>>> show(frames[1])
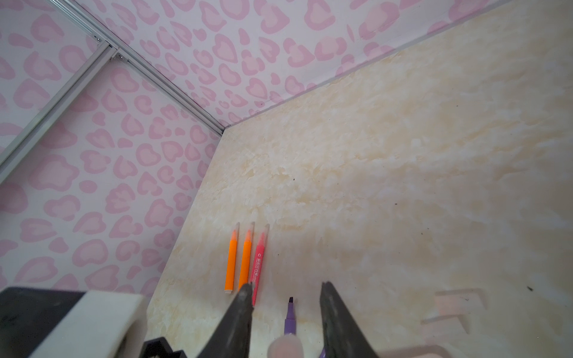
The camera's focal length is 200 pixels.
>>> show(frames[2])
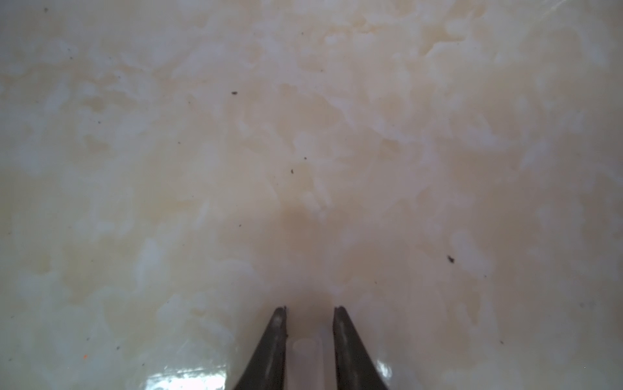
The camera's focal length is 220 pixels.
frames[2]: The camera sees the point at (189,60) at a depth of 11 centimetres.
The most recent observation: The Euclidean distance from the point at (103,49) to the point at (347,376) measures 17 centimetres.
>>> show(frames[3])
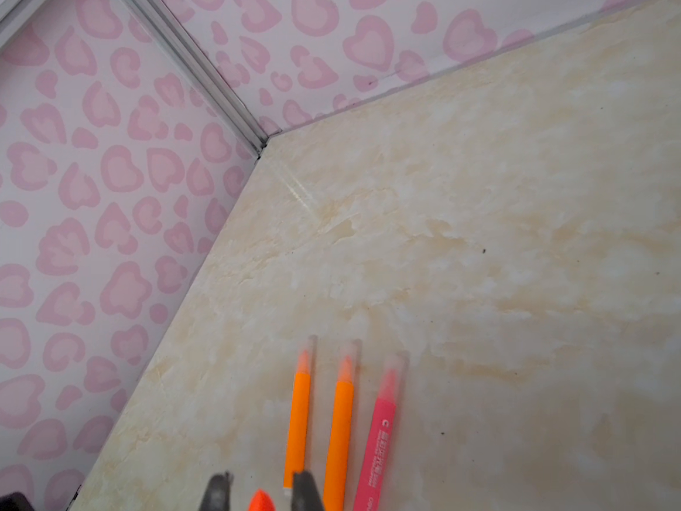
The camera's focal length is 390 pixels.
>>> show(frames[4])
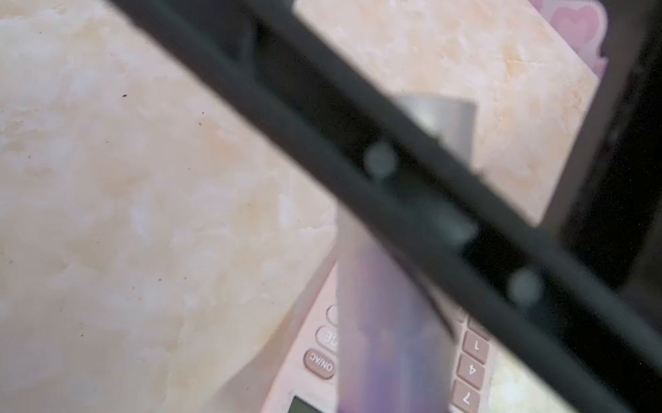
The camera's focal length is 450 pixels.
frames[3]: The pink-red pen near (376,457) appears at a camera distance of 29 centimetres.
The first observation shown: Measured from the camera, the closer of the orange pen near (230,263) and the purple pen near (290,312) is the purple pen.
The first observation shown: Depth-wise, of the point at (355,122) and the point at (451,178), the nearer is the point at (451,178).
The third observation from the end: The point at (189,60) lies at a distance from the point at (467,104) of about 15 centimetres.
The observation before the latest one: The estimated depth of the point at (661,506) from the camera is 22 centimetres.
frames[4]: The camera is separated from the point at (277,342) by 26 centimetres.
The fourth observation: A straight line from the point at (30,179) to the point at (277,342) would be 15 centimetres long.
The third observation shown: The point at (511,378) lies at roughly 29 centimetres from the camera.
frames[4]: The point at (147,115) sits 30 centimetres from the camera.
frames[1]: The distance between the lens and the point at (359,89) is 42 centimetres.
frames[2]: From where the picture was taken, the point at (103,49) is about 11 centimetres away.
